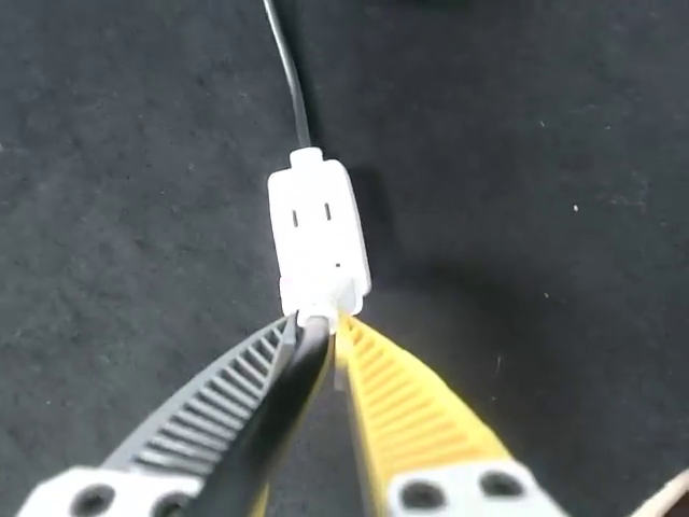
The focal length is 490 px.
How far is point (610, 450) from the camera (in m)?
0.181
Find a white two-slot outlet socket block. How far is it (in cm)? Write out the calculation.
Location: (318, 226)
Edge pixels: (275, 240), (360, 229)
Size in the image = sqrt((360 - 275)**2 + (240 - 229)**2) = 86 px
Physical size ~ 2.9 cm
Depth = focal length * physical size / size in the image = 490 * 2.9 / 86 = 16.5 cm
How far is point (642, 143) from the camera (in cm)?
17.9
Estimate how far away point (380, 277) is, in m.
0.192
